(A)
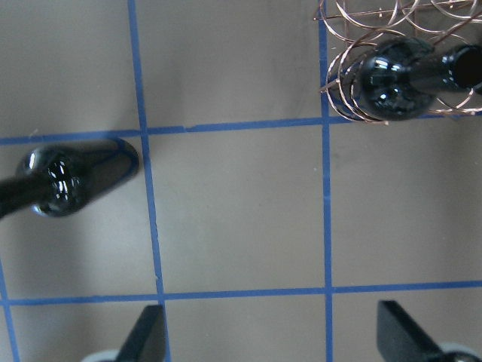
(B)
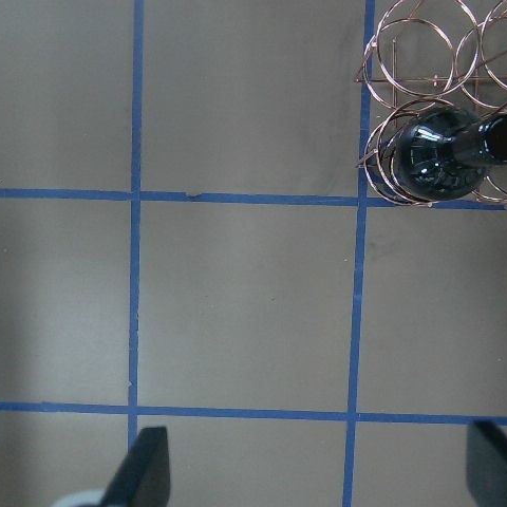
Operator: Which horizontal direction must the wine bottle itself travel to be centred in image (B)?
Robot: left
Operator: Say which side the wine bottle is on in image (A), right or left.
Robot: left
